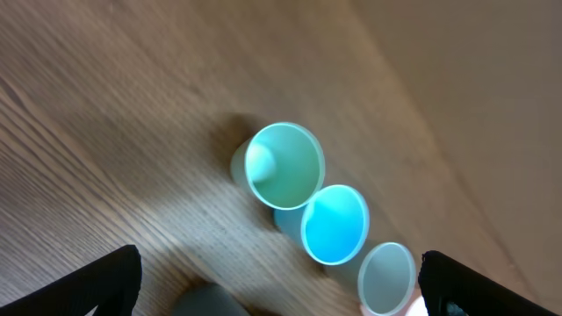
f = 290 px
1. Could you work out the distance between the surface at (x=244, y=135) and the surface at (x=324, y=269) in centimetres? A rough figure will do. Don't use digits.
Twenty centimetres.
2. Does the surface at (x=374, y=103) appear deeper in the image than the surface at (x=244, y=135)? Yes or no?
Yes.
3. Report the depth value at the surface at (x=463, y=182). In centimetres, please. A rough figure will do. Don't use digits.
Forty-nine centimetres.
